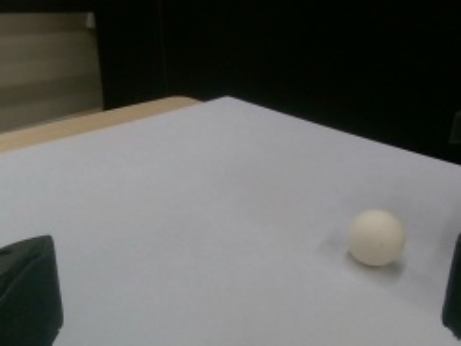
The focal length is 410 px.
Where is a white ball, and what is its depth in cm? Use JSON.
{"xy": [377, 234], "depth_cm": 27.6}
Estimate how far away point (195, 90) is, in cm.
129.5
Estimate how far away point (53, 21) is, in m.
1.53
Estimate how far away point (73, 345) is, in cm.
21.7
